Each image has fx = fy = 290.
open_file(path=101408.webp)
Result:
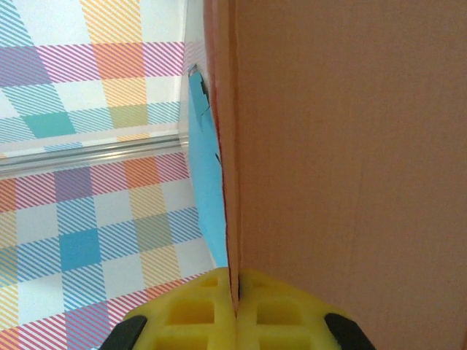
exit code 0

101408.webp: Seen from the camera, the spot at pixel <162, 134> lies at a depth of 32.1 inches.
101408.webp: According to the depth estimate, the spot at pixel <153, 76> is 24.0 inches from the camera.
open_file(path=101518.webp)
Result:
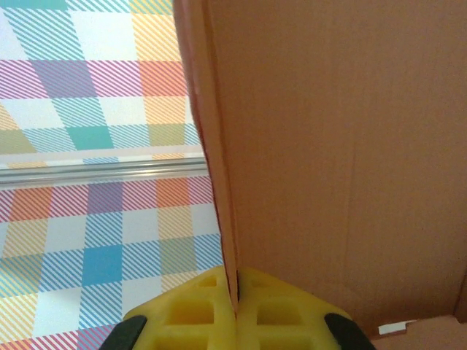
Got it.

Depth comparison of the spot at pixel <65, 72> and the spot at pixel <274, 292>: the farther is the spot at pixel <65, 72>.
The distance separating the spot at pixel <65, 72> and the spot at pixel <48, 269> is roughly 17.2 inches.
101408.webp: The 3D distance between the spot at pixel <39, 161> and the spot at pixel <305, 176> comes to 31.4 inches.
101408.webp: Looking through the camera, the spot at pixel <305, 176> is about 5.3 inches away.
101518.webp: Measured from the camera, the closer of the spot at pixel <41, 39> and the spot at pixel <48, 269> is the spot at pixel <41, 39>.
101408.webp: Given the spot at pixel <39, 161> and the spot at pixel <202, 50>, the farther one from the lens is the spot at pixel <39, 161>.
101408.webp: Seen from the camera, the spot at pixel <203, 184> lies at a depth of 18.3 inches.
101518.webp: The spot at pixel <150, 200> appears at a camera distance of 30.1 inches.
